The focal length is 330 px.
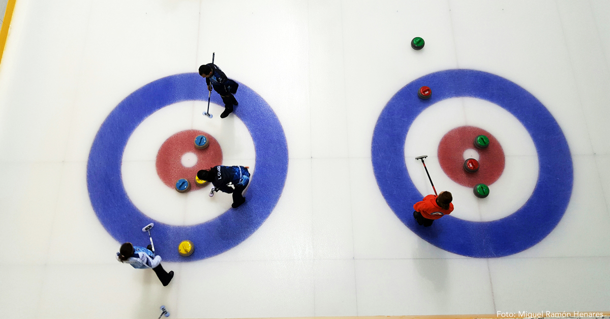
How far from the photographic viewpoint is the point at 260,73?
5395mm

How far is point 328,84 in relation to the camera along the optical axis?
5293 millimetres

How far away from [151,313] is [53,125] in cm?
331

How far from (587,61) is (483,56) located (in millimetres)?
1688

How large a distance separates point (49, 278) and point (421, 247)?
505cm

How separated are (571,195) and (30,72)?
8.57 metres

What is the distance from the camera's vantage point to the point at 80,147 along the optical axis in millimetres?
4980

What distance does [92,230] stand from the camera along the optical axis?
4590 millimetres

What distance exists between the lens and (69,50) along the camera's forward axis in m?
5.55

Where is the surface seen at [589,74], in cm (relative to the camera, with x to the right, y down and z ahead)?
(460, -137, 529)

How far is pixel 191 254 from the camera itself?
174 inches

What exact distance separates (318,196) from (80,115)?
3.98m

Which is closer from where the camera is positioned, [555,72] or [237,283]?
[237,283]

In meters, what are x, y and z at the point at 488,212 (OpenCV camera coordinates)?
(2.58, 0.74, 4.60)

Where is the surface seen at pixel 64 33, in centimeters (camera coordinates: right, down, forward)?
(-415, -217, 564)

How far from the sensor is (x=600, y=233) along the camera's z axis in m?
4.52

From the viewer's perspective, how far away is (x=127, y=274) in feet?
14.4

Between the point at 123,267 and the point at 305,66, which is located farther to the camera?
the point at 305,66

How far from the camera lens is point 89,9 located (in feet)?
19.0

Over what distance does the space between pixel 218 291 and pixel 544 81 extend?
5916 millimetres
